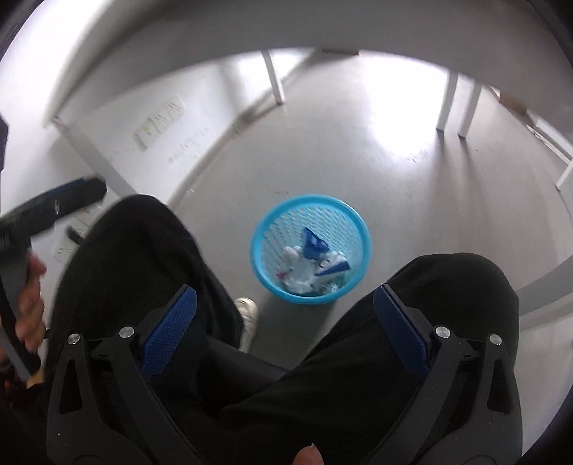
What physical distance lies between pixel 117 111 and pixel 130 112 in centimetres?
5.6

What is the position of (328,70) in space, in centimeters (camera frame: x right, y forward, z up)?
(36.6, 150.7, 132.5)

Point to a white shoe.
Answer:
[247, 318]

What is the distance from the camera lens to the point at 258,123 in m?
1.209

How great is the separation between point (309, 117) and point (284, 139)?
0.232m

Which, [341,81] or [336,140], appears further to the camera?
[341,81]

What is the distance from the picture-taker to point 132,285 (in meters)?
0.203

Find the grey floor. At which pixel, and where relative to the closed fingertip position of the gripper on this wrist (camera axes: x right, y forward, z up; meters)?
(358,150), offset (0.340, 0.819, 0.389)

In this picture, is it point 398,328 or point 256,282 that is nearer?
point 398,328

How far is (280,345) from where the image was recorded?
1.978 feet

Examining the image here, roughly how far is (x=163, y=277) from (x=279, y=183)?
2.420 ft

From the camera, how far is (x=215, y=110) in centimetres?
98.0

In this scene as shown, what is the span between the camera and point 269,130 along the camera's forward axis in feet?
3.760

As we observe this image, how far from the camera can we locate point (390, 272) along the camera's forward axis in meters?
0.651

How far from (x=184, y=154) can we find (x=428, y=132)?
1271 millimetres

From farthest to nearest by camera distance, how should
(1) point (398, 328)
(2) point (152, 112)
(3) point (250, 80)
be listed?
(3) point (250, 80) → (2) point (152, 112) → (1) point (398, 328)

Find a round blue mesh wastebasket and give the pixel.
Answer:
(310, 249)

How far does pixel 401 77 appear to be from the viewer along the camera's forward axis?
1331 millimetres

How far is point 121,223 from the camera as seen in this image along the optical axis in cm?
24.1

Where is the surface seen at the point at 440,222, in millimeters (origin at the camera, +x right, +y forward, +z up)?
(596, 692, 15)
